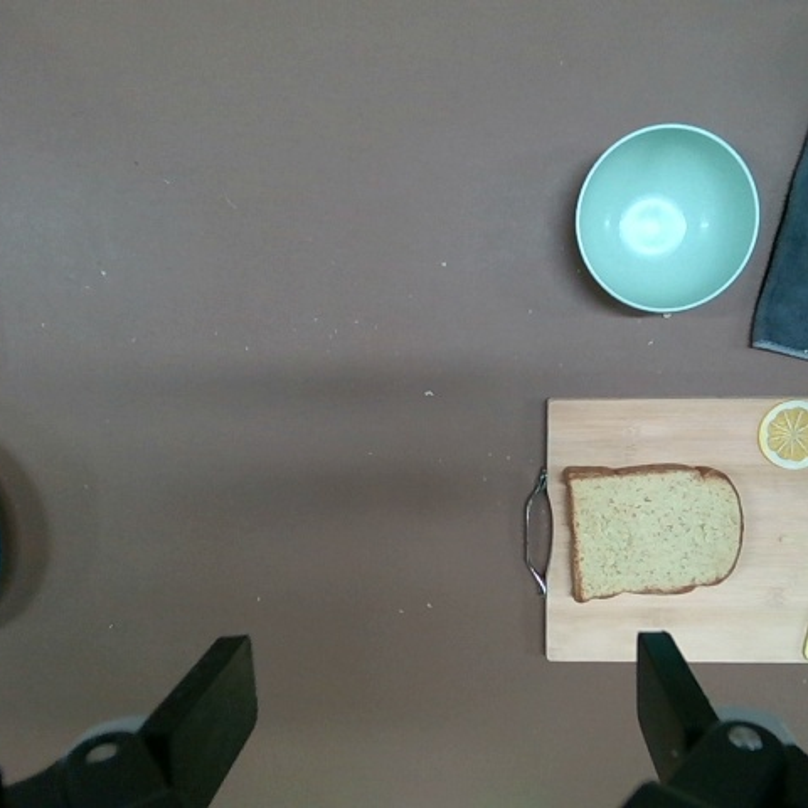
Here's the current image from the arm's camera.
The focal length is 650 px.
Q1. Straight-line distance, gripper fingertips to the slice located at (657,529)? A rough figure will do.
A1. 41cm

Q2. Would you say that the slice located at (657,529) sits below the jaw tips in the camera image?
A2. No

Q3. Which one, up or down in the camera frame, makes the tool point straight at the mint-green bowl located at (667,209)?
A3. Up

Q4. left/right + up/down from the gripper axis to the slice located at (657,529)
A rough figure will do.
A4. Right 15cm, then down 9cm

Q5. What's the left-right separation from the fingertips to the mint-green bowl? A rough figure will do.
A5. Right 15cm

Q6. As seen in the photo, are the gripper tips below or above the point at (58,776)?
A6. Above

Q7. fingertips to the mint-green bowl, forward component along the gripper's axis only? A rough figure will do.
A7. 37cm

